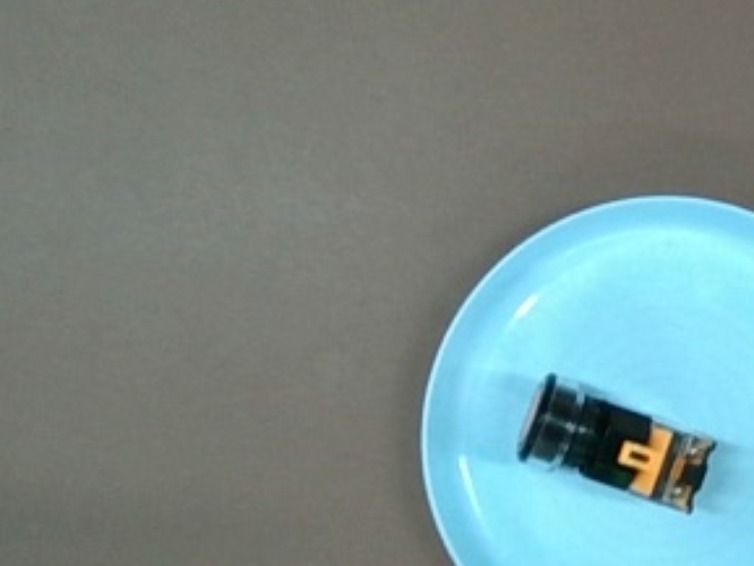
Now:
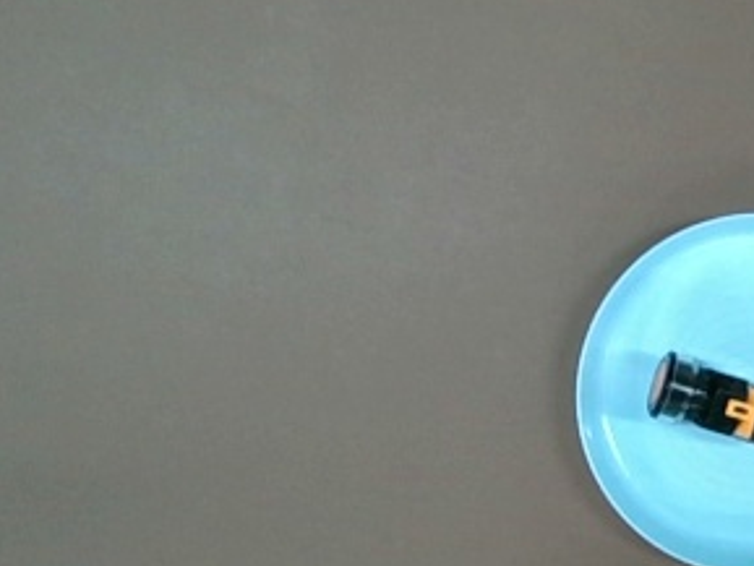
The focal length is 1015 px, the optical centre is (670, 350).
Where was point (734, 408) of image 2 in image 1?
[630, 453]
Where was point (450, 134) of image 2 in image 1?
[275, 74]
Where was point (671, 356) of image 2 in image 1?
[550, 379]
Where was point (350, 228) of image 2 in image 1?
[134, 191]
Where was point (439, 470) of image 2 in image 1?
[237, 520]
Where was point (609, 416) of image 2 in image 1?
[468, 456]
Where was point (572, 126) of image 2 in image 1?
[439, 73]
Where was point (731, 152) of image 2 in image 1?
[647, 118]
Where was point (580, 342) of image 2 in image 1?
[431, 357]
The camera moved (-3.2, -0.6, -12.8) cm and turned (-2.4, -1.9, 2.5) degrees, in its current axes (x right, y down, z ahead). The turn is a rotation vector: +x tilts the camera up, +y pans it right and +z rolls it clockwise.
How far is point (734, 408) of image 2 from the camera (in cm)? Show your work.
Match in image 1: (630, 453)
Lens distortion: small
Without the rotation = (630, 453) rotated by (2.4, 1.9, -2.5) degrees = (667, 411)
Shift in x = 667 - 734 = -67 px
Pixels from centre = 667 - 670 = -3 px
Depth = (focal length * move right - pixels from centre * move ahead) / shift = (1015 * (-3.2) - (-3) * (-12.8)) / (-67) = (-3248 - 38.4) / (-67) = -3286.4 / (-67) = 49.1 cm
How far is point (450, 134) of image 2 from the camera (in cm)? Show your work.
Match in image 1: (275, 74)
Lens distortion: small
Without the rotation = (275, 74) rotated by (2.4, 1.9, -2.5) degrees = (296, 48)
Shift in x = 296 - 450 = -154 px
Pixels from centre = 296 - 670 = -374 px
Depth = (focal length * move right - pixels from centre * move ahead) / shift = (1015 * (-3.2) - (-374) * (-12.8)) / (-154) = (-3248 - 4787.2) / (-154) = -8035.2 / (-154) = 52.2 cm
